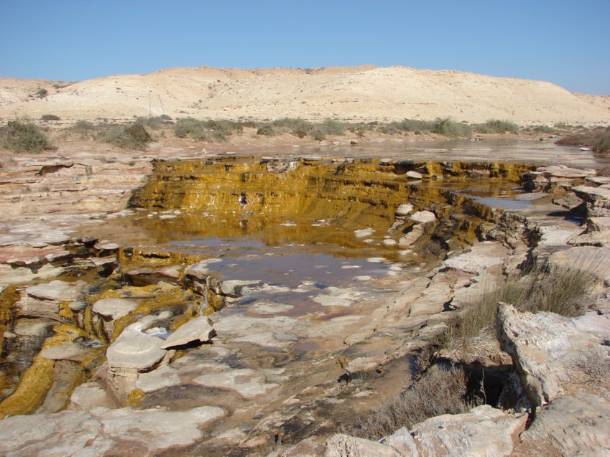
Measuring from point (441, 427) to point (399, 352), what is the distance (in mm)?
1415

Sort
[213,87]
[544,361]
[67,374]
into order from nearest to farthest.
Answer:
[544,361] < [67,374] < [213,87]

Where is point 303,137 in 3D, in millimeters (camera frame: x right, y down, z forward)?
(-76, -4824, 24359)

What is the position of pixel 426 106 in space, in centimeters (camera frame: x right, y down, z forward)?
(1178, -1185, 4470)

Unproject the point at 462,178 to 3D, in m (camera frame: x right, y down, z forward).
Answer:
(3.86, -1.23, 11.29)

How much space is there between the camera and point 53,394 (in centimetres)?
549

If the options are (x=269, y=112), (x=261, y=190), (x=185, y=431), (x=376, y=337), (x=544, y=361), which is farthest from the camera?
(x=269, y=112)

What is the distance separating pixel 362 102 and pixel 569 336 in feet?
139

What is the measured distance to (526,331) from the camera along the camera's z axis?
8.07 feet

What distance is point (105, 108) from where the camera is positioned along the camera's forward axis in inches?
1710

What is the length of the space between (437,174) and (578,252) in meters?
7.36

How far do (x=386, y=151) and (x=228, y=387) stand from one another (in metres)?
14.7

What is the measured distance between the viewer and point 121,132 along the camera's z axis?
1860 cm

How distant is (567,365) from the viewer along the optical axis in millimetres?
2241

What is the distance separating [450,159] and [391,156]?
2157 millimetres

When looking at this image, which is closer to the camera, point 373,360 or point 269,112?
point 373,360

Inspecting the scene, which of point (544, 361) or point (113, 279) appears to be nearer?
point (544, 361)

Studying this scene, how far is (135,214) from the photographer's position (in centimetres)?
1200

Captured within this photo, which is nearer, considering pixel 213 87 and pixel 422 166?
pixel 422 166

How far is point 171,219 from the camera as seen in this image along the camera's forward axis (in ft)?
37.2

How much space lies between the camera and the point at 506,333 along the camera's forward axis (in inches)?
98.3

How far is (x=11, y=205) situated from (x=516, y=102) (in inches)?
2154

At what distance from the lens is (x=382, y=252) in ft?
25.8
